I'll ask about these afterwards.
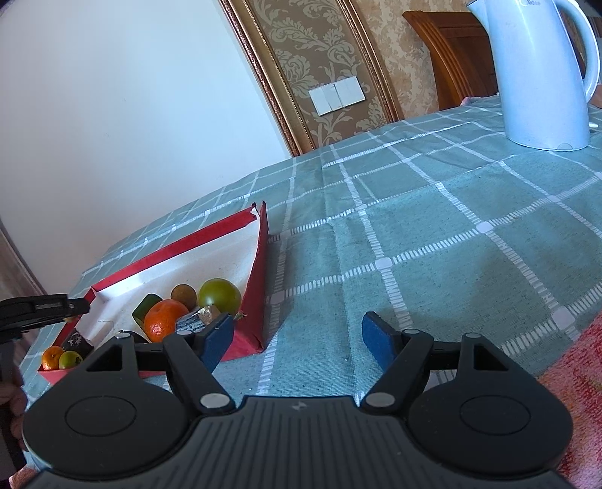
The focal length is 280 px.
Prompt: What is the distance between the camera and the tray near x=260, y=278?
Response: Approximately 22.0 cm.

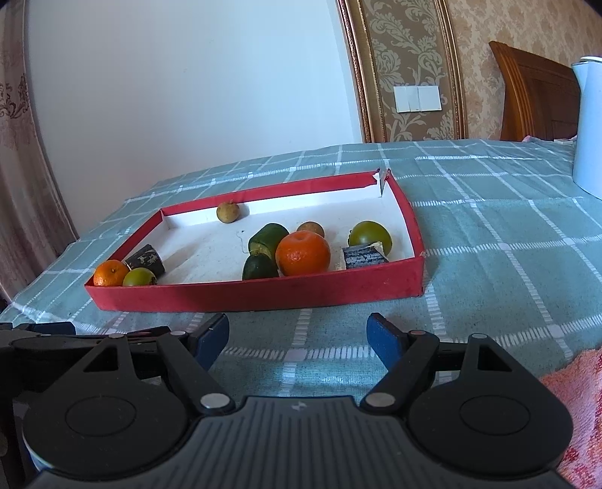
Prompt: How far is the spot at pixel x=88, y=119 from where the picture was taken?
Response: Approximately 74.7 cm.

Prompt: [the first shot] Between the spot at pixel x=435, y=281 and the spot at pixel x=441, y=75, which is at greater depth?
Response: The spot at pixel x=441, y=75.

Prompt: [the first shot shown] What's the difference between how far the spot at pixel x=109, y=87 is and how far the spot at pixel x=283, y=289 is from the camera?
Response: Approximately 44.1 cm.

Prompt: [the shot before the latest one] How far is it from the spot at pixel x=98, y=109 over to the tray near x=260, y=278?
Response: Approximately 95.0 cm.

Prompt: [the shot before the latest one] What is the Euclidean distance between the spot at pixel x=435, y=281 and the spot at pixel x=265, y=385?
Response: Approximately 12.6 cm.

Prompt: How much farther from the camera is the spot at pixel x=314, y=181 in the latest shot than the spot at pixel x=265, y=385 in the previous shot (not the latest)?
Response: 18.7 cm.

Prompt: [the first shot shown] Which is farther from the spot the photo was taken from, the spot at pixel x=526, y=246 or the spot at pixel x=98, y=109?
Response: The spot at pixel x=98, y=109.

